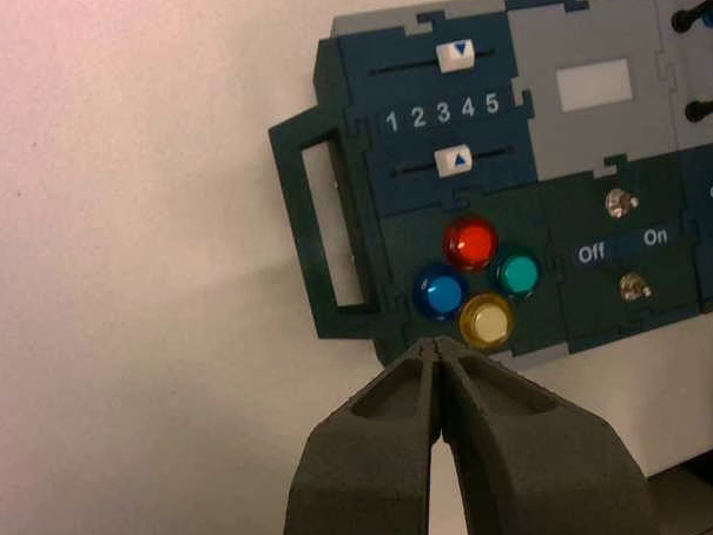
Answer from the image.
Q1. How far back from the lens is the point at (166, 404), in m? Leave out the unit.
A1. 0.363

Q2. Depth to the yellow button near (486, 323), please. [m] Leave out the unit.
A2. 0.290

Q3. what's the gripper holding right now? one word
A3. nothing

Q4. Tell me if the point at (278, 244) is farther away than the top switch near (619, 202).
A4. yes

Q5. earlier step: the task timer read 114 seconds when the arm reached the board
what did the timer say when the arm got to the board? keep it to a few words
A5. 114 seconds

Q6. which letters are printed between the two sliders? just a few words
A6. not letters, it's numbers 1 to 5

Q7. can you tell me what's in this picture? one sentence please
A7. a board with a handle, colored buttons, sliders and toggle switches sits on a pale surface, with dark gripper jaws in front of it.

